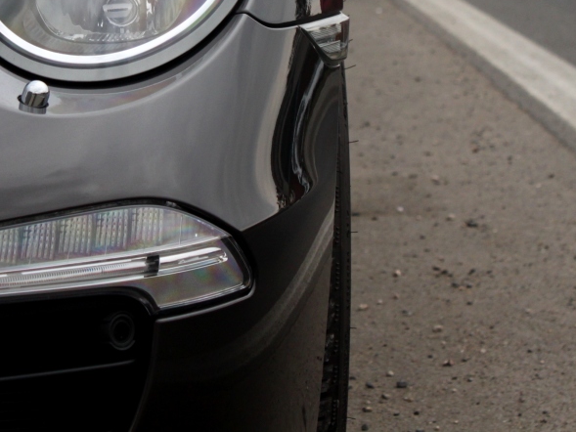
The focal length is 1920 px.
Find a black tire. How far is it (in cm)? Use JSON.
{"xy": [336, 308], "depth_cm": 171.7}
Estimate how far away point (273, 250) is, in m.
1.502
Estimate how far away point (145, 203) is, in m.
1.462
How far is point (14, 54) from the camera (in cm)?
152.8
